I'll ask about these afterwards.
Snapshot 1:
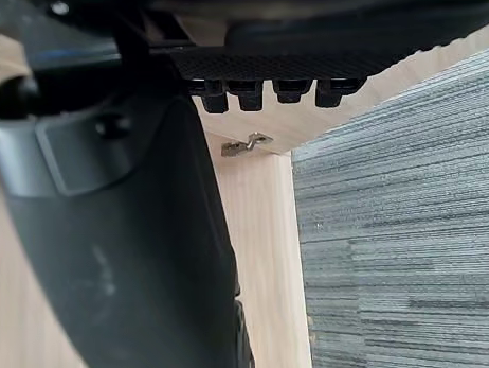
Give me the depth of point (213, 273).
approximately 7.2 centimeters

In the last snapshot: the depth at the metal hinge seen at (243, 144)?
approximately 60.3 centimeters

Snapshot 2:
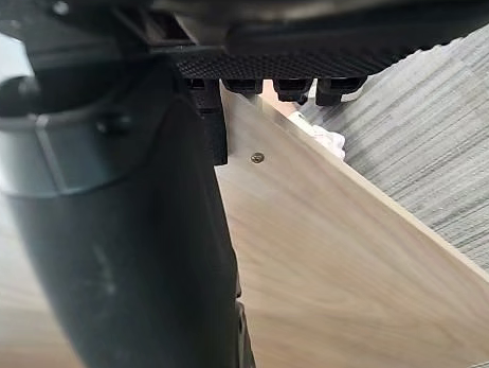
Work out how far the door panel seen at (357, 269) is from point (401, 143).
approximately 77.2 centimeters

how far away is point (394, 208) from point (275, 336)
approximately 18.6 centimeters

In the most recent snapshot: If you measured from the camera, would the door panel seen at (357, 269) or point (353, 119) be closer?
the door panel seen at (357, 269)

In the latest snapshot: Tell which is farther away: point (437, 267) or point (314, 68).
point (437, 267)

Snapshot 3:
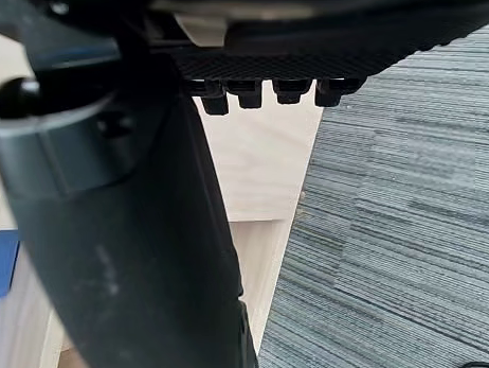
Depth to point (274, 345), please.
approximately 66.6 centimeters

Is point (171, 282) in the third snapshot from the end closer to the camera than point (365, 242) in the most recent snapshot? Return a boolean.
true

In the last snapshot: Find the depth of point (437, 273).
approximately 50.0 centimeters

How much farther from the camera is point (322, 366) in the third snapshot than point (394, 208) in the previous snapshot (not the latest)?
41.2 centimeters

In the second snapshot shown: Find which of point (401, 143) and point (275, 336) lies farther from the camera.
point (401, 143)

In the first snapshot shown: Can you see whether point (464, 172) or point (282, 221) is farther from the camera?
point (282, 221)

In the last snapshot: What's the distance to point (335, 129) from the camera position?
approximately 62.2 centimeters

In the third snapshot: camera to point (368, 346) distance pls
approximately 55.5 centimeters

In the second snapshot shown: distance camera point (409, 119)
approximately 88.9 centimeters

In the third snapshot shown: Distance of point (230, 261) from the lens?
approximately 8.3 centimeters

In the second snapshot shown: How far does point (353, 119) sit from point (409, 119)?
approximately 24.1 centimeters

